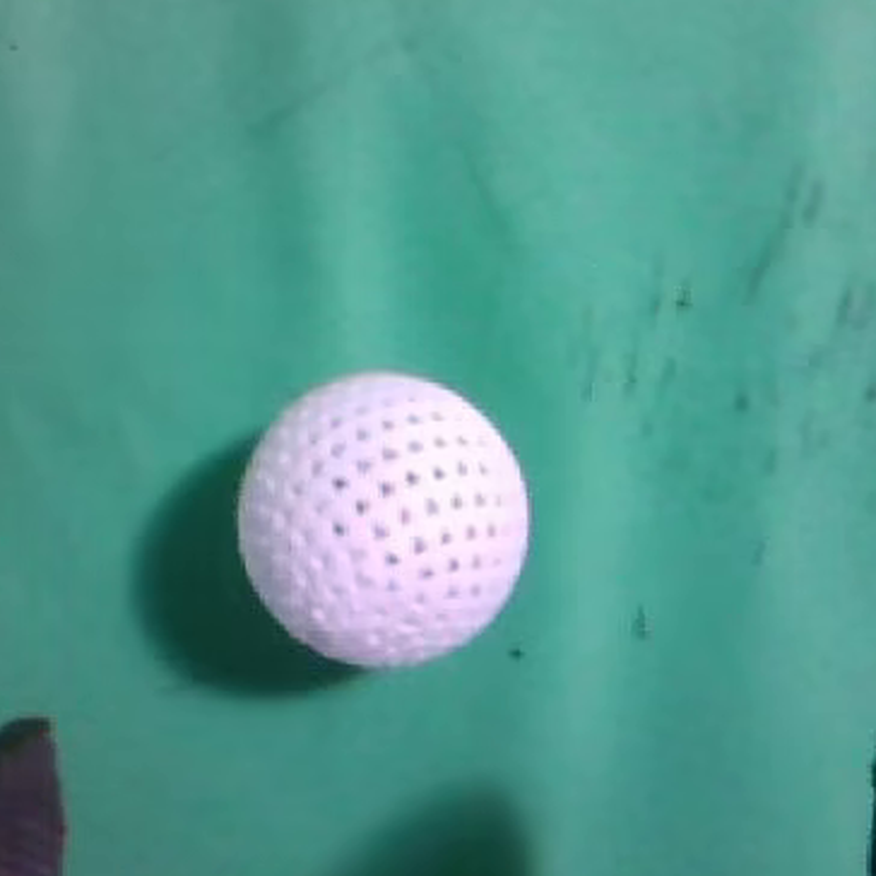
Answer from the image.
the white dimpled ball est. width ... 4.0 cm
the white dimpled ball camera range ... 15.1 cm
